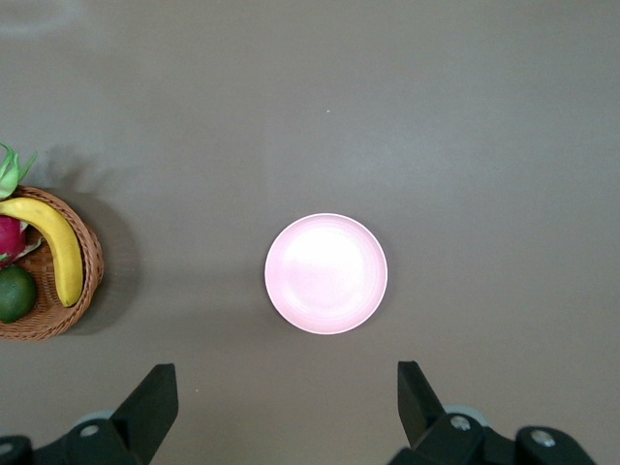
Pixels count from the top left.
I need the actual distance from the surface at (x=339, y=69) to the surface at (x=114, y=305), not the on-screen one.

approx 21.8 inches

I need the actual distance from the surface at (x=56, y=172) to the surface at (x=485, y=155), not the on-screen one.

approx 28.3 inches

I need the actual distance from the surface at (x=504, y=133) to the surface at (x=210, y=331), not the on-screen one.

approx 23.1 inches

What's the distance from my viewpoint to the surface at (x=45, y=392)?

I'd say 26.4 inches.

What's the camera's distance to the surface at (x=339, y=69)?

Close to 23.6 inches.

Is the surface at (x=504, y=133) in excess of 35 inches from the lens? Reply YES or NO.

NO

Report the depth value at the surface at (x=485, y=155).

I'd estimate 23.6 inches.

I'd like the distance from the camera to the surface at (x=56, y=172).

It's 25.1 inches away.

